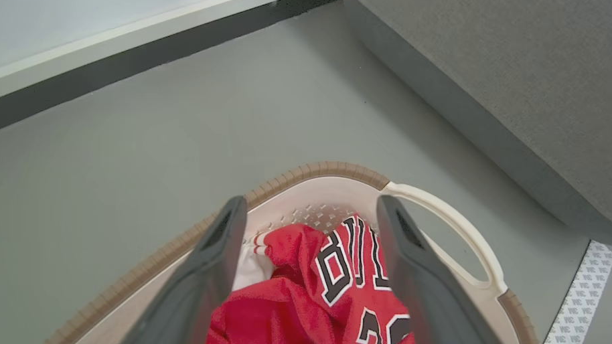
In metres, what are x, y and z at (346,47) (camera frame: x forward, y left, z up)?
(0.568, -0.070, 0.209)

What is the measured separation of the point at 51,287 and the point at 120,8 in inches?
12.20

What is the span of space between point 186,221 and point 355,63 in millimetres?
372

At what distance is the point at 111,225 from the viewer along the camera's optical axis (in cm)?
32.9

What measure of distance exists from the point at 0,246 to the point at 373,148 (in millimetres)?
434

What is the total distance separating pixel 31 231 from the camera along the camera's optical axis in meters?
0.307

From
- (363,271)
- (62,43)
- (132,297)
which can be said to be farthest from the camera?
(62,43)

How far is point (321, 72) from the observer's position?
525 mm

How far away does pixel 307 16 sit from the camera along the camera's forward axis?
0.594 metres

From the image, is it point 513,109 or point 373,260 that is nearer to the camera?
point 373,260

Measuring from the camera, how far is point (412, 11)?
40.6cm

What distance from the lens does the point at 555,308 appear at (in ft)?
1.256

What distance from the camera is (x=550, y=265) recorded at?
416 mm

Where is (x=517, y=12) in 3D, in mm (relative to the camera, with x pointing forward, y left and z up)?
(325, -210, 159)

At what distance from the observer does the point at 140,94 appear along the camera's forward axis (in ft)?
1.400

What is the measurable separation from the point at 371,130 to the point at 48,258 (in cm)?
41.2

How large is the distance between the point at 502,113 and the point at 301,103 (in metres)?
0.258

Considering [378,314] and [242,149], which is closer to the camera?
[378,314]

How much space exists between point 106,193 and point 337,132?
0.969 ft

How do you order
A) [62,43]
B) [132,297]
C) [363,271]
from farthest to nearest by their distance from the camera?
[62,43]
[363,271]
[132,297]

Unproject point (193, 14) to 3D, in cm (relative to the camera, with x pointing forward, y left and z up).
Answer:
(44.4, 14.8, 20.8)

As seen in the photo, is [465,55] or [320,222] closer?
[320,222]

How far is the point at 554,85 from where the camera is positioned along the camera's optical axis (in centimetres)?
32.6
